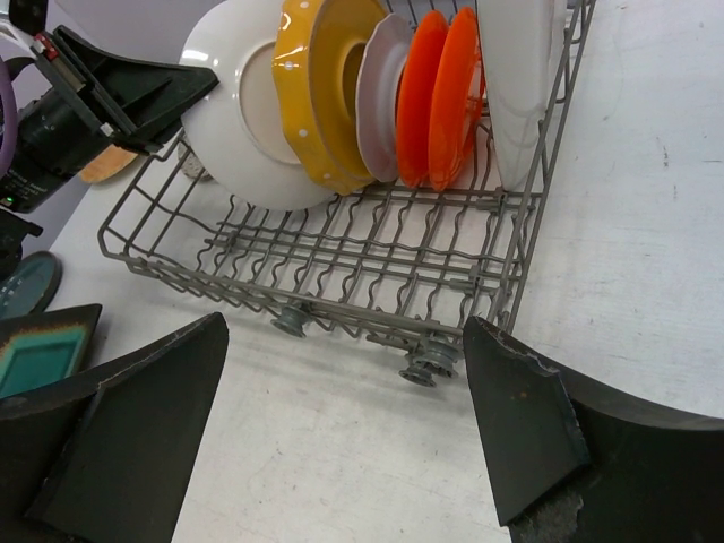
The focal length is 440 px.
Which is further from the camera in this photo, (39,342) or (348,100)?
(39,342)

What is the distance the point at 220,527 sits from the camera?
36.8 centimetres

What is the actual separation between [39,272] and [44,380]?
217mm

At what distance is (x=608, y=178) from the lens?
14.94 inches

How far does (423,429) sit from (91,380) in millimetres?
290

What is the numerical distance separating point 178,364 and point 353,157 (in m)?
0.32

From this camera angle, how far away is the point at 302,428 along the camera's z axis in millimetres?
382

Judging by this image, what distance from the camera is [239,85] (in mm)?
363

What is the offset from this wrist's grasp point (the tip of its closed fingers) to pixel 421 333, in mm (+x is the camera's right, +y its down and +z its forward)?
(45, 19, 141)

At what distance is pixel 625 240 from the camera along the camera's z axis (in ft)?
1.14

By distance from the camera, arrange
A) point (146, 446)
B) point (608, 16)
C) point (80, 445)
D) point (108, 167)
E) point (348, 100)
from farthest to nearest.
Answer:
point (108, 167) > point (608, 16) > point (348, 100) > point (146, 446) > point (80, 445)

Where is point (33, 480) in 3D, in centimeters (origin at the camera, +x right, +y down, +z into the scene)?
(-4.7, 2.9, 6.3)

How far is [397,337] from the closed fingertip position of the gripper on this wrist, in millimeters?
193

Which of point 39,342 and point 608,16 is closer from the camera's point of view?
point 608,16

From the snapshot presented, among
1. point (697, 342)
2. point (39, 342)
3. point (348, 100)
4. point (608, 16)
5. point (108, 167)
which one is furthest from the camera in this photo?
point (108, 167)

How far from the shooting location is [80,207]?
73.1 centimetres

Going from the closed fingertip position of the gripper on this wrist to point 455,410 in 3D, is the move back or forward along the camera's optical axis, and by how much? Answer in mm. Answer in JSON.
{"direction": "forward", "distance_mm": 189}

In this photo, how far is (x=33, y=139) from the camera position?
0.35m

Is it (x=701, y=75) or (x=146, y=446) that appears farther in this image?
(x=701, y=75)

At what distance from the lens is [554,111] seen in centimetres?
43.3

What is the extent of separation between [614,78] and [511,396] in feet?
1.46

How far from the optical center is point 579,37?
0.44 m

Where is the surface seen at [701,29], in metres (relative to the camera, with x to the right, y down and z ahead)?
(0.320, -0.234, 0.414)

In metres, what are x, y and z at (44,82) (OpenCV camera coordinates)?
(-0.524, -0.324, 0.722)

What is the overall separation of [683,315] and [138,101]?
0.44 meters

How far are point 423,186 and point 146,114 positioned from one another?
0.26 m

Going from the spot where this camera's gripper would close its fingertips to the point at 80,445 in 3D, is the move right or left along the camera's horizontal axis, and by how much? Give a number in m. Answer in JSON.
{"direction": "left", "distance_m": 0.041}
